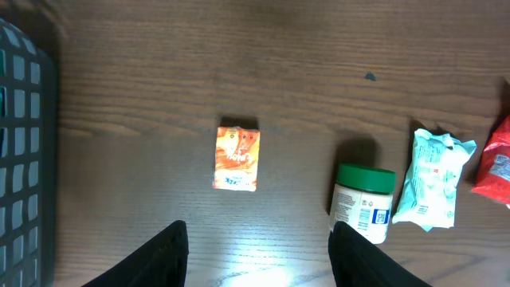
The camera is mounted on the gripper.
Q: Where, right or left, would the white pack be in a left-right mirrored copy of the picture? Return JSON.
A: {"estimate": "left"}
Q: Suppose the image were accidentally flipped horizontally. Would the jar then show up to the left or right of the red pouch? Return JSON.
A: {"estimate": "right"}
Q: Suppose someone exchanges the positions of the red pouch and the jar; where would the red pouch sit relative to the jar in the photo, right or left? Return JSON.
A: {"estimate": "left"}
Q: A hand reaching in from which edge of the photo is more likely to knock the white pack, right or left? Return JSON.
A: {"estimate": "right"}
